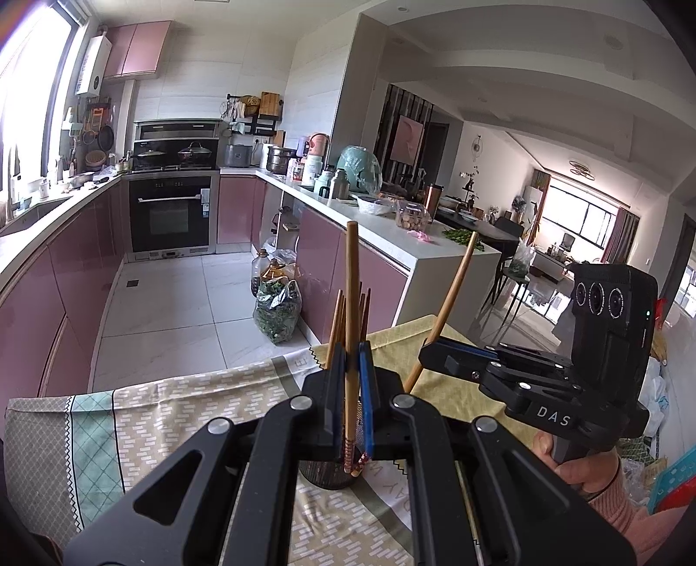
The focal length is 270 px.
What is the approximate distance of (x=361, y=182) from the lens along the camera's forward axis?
1.656 m

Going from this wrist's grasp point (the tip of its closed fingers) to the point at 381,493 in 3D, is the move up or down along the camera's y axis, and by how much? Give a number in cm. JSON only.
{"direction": "down", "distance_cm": 22.4}

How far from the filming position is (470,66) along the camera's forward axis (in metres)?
1.665

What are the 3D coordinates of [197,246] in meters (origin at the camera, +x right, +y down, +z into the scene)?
(-1.388, -0.320, 2.140)

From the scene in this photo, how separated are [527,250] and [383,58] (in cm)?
263.0

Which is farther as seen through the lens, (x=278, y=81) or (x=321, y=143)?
(x=278, y=81)

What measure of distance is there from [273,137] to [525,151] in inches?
233.82

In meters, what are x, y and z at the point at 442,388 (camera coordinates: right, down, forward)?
(0.165, 0.191, 0.432)

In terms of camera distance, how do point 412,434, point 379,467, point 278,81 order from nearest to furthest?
point 412,434 → point 379,467 → point 278,81

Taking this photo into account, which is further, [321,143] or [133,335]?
[321,143]

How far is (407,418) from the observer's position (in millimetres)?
73

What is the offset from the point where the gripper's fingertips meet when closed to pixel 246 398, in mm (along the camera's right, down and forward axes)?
(-150, 134, 210)

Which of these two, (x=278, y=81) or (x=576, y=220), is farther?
(x=576, y=220)

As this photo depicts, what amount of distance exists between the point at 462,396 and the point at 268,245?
1807mm

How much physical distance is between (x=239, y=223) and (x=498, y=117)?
413.2 centimetres

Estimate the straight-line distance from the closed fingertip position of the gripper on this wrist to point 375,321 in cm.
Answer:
84.3

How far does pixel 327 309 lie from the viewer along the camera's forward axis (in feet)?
4.236

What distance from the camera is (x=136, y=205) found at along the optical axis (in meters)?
1.623

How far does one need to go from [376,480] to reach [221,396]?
241 mm

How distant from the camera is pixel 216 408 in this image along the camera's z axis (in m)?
0.308

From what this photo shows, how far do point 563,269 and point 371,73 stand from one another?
4316 millimetres

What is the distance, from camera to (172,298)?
1579mm

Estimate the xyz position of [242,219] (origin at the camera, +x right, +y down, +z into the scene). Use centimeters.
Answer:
(-99.0, -57.5, 229.3)

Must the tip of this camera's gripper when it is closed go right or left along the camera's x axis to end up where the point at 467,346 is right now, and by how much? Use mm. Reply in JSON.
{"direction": "right", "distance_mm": 78}

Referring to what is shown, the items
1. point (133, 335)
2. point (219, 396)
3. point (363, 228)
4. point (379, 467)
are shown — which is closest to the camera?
point (379, 467)

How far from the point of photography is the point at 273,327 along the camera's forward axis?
1.432 m

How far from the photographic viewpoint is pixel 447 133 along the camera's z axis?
403.2 cm
